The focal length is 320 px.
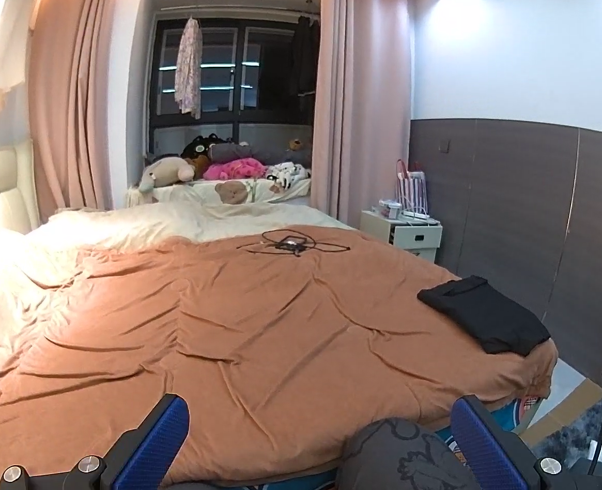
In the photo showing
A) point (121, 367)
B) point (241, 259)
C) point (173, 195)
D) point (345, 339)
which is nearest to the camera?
point (121, 367)

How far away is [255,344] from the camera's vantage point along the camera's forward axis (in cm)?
54.4

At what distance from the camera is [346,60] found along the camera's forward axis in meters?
1.725

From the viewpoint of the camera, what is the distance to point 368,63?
5.746ft

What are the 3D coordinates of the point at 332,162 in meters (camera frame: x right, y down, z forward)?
(0.182, -0.504, 1.889)

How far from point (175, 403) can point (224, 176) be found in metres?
1.965

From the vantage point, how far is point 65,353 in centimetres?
46.1

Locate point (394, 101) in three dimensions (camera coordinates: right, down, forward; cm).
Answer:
(59.6, -98.0, 190.5)

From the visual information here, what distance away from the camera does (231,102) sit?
249.4cm

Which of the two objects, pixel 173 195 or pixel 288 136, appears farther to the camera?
pixel 288 136

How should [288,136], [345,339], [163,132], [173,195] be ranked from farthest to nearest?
[288,136]
[163,132]
[173,195]
[345,339]

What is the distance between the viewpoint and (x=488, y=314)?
62.1 cm

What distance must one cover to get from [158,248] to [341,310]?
677mm

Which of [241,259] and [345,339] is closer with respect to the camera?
[345,339]

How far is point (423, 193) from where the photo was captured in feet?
6.407

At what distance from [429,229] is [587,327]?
107.1 cm

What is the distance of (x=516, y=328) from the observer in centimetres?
56.5

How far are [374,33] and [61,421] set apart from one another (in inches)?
89.70

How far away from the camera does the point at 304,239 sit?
1144mm

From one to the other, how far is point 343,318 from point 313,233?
24.22 inches

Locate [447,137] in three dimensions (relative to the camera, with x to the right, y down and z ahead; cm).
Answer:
(88.8, -70.3, 176.4)

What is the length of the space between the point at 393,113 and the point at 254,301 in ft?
5.679
